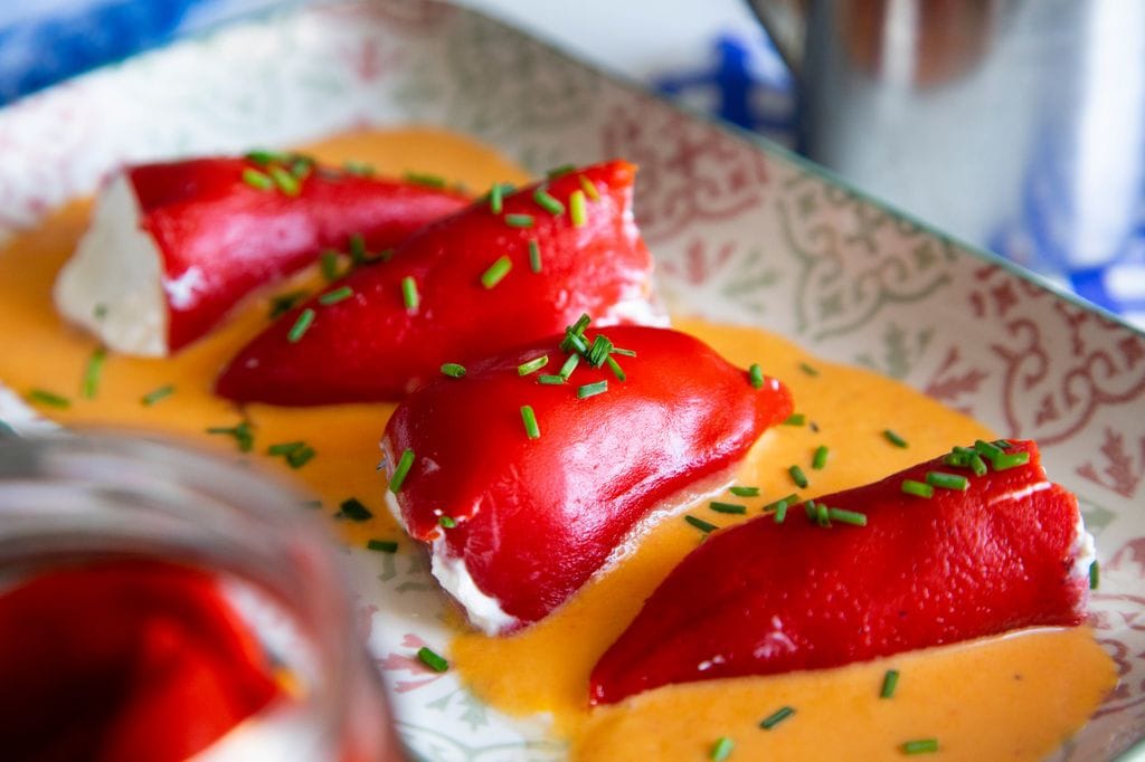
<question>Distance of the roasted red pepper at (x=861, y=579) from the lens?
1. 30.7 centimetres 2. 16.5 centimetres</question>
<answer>1</answer>
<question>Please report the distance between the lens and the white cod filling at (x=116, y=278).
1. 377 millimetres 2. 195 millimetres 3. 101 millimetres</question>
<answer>1</answer>
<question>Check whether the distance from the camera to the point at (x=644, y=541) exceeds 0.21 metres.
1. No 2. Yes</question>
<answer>2</answer>
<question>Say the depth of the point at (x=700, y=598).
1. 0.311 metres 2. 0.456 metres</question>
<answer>1</answer>
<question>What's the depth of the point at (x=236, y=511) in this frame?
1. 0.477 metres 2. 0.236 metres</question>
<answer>2</answer>
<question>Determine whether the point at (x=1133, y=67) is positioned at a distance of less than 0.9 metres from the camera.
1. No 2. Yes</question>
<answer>2</answer>
